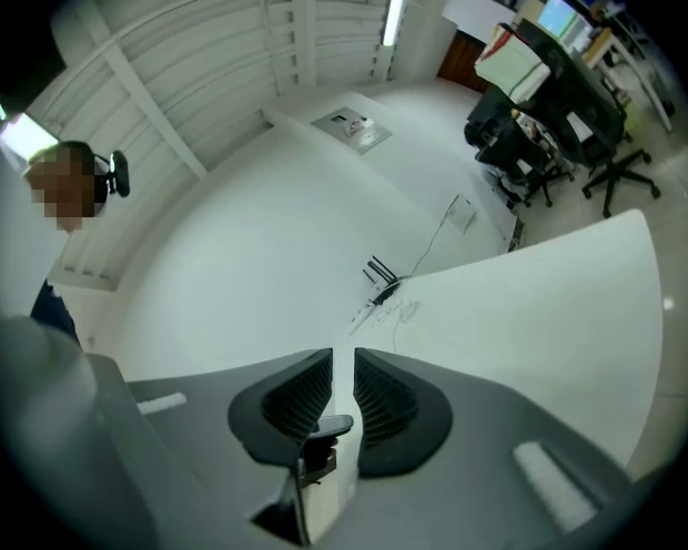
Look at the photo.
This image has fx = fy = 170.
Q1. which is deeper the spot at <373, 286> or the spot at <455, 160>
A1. the spot at <455, 160>

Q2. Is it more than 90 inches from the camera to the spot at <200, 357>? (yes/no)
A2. no

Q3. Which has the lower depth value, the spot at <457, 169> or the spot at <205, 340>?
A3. the spot at <205, 340>

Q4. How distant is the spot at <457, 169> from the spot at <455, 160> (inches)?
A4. 4.7 inches

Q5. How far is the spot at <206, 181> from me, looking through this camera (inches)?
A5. 45.8 inches

